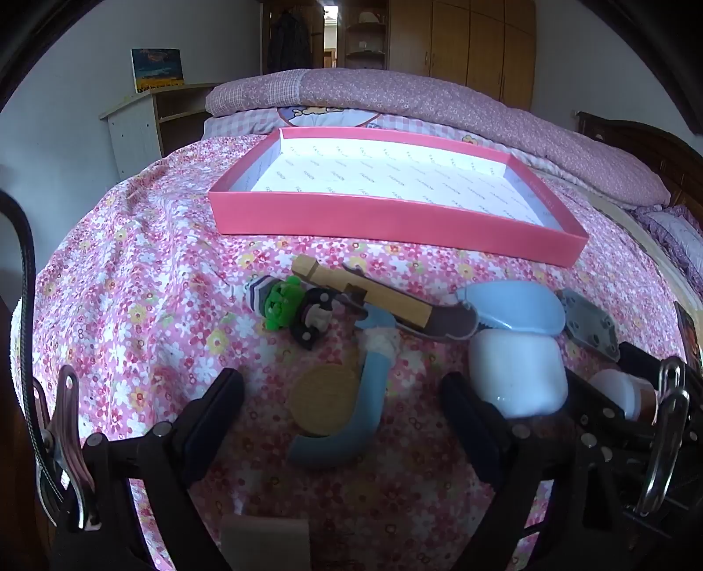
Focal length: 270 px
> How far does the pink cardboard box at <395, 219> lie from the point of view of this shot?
Somewhere near 152 millimeters.
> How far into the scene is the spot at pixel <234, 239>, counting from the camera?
Roughly 170 millimeters.
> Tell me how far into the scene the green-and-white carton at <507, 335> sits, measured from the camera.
I can't answer that: there isn't a green-and-white carton in the photo.
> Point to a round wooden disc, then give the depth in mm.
<322, 398>, 96 millimeters
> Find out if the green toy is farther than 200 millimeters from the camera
No
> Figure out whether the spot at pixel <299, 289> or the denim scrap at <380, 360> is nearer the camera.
I don't see the denim scrap anywhere in the frame.
